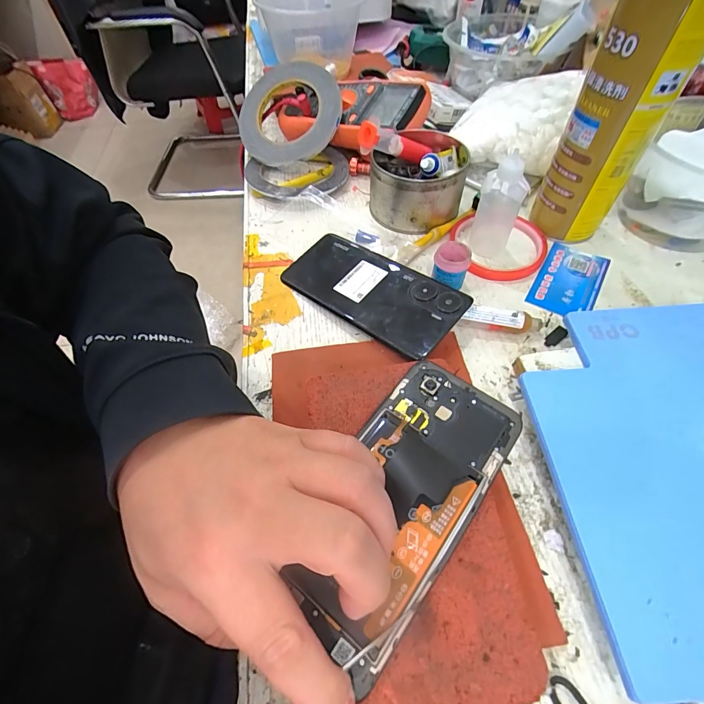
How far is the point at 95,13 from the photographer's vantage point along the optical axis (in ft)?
4.174

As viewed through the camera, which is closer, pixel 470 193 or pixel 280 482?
pixel 280 482

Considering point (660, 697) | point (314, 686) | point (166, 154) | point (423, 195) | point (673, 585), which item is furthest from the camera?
point (166, 154)

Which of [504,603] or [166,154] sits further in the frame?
[166,154]

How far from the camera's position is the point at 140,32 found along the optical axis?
1547 millimetres

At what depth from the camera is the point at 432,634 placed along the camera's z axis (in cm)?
17.6

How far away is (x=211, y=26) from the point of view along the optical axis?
62.60 inches

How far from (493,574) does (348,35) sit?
720mm

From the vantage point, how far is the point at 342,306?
32.0 centimetres

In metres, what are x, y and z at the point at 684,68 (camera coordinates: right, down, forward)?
(0.222, -0.189, 0.251)

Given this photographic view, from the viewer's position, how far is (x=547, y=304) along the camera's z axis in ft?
1.080

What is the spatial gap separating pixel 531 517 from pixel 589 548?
34 mm

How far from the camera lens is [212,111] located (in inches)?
80.74

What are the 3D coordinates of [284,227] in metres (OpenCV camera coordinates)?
(-0.071, -0.132, 0.399)

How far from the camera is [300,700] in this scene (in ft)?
0.456

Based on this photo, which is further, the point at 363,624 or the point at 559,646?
the point at 559,646

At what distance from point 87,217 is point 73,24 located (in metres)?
1.529

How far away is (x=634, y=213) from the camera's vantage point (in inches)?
14.90

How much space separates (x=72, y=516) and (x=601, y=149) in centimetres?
47.0

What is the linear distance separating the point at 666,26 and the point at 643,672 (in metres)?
0.360

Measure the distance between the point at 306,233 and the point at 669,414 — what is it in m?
0.335

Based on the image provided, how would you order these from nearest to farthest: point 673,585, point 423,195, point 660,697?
point 660,697 < point 673,585 < point 423,195

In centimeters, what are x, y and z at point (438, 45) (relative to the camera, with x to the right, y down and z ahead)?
(12.5, -44.0, 54.0)
